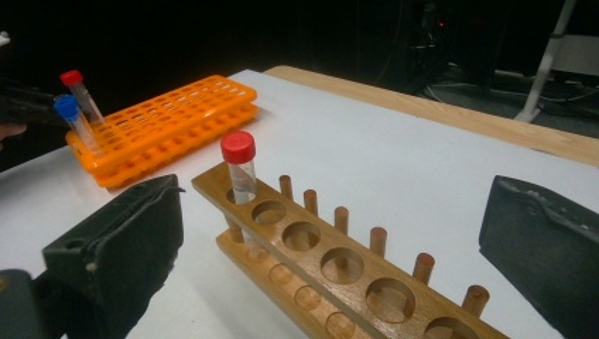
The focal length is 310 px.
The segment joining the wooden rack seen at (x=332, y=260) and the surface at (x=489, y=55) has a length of 169 centimeters.
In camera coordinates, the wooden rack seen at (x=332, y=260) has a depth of 19 centimeters.
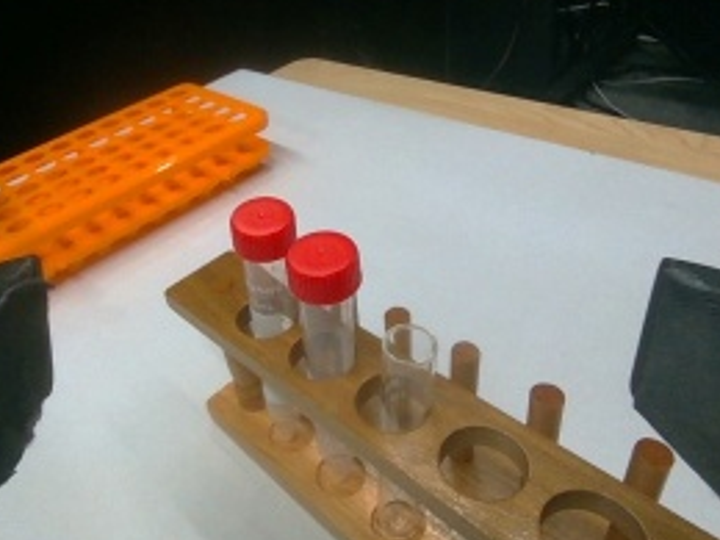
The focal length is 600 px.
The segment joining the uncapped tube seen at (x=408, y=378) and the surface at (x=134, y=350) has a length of 22 centimeters.
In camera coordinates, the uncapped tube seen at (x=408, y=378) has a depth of 17 centimeters.
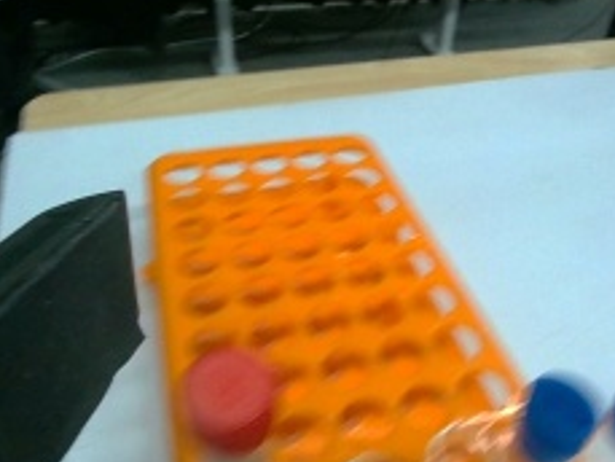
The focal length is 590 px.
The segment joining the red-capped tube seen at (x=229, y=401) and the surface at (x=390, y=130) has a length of 34 centimeters.
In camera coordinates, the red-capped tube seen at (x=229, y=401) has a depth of 13 centimeters.
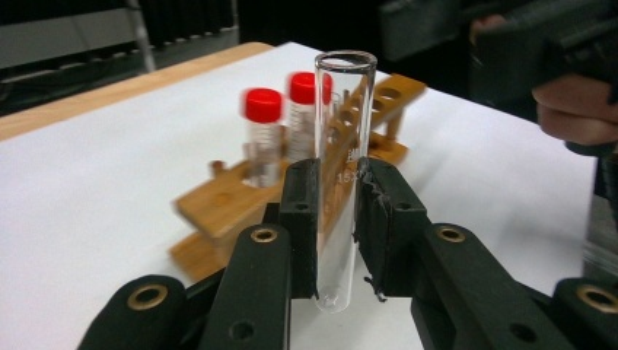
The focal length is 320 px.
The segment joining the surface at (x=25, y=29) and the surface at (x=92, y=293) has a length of 164 centimeters.
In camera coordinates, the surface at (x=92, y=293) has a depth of 21 centimeters.
